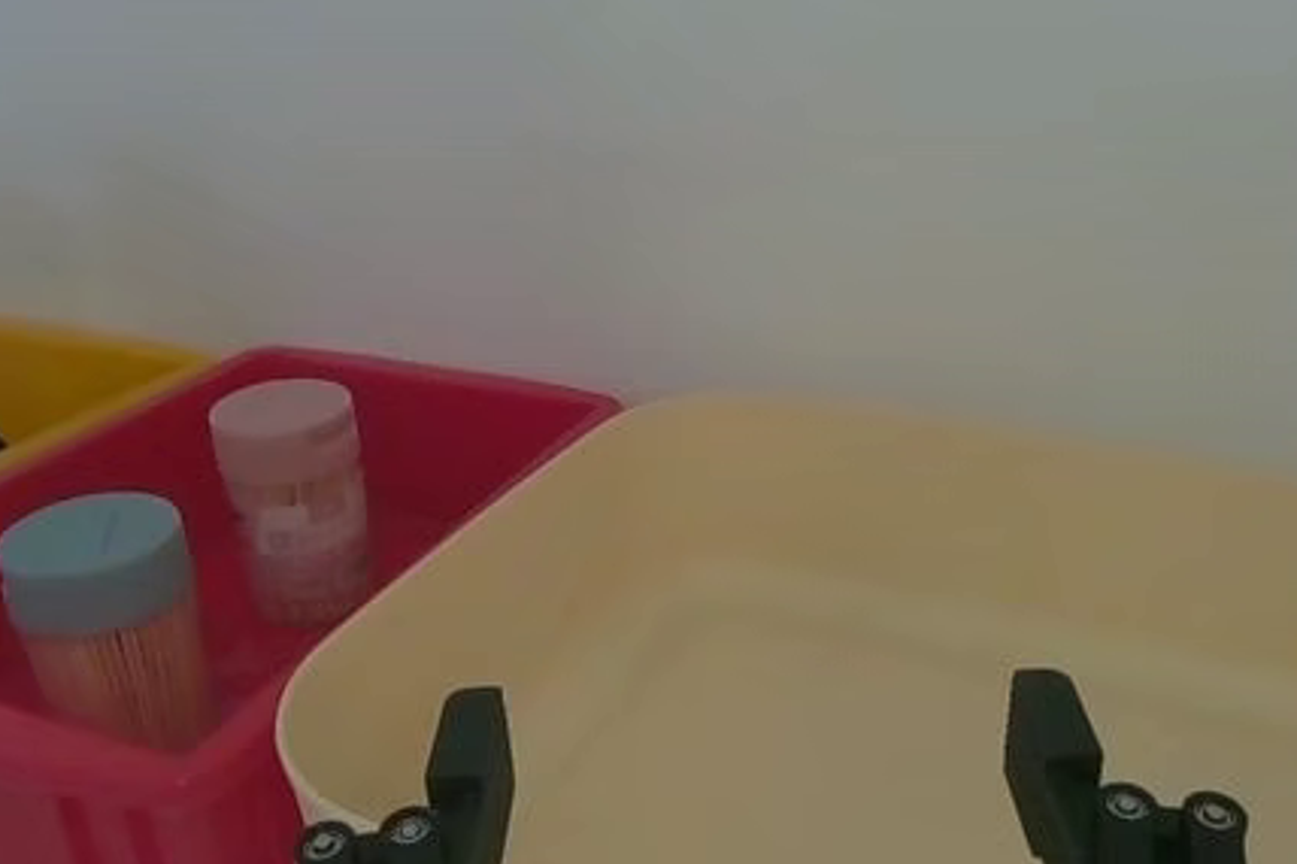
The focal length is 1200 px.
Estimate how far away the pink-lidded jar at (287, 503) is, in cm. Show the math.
Actual size ≈ 4.4 cm
Edges: (237, 514), (361, 489)
Apparent size = sqrt((361 - 237)^2 + (514 - 489)^2) = 126 px
Distance = focal length * actual size / apparent size = 1200 * 4.4 / 126 = 41.9 cm
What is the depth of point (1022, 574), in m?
0.435
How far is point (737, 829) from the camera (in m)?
0.357
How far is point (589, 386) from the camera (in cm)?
49.6
